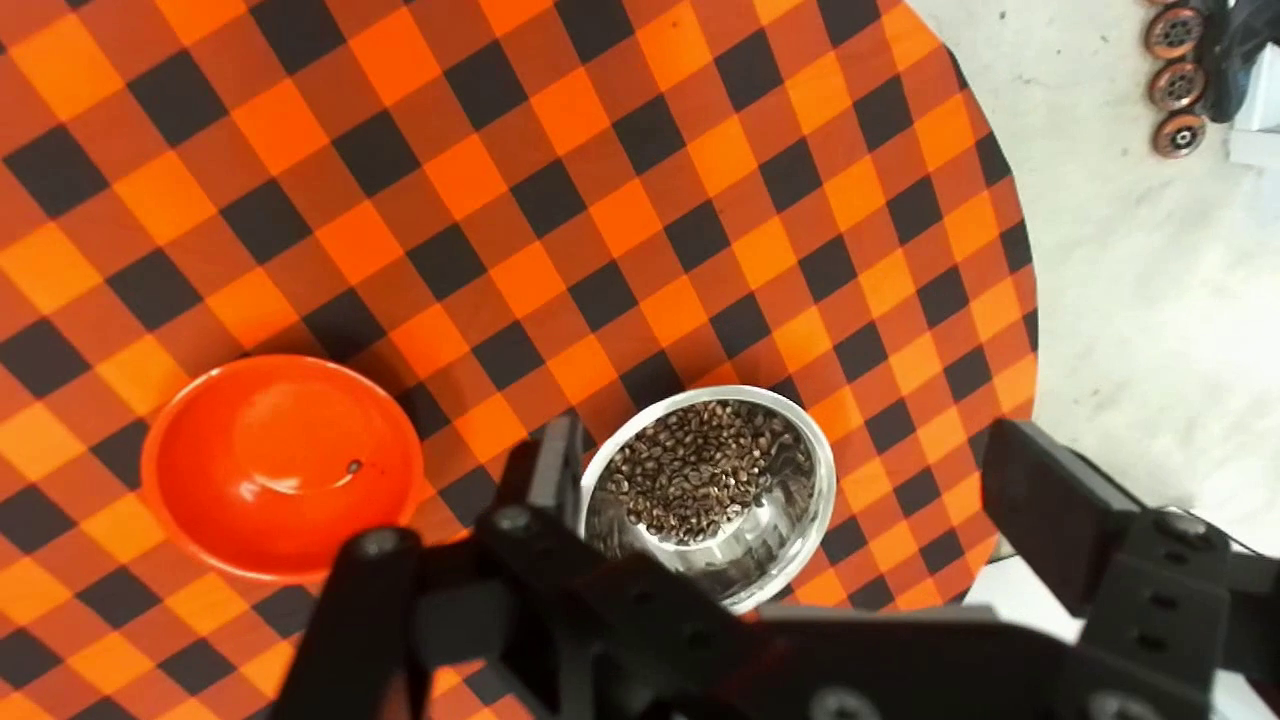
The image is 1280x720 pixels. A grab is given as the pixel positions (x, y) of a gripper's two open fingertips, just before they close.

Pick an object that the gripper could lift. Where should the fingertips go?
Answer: [[148, 404], [231, 426]]

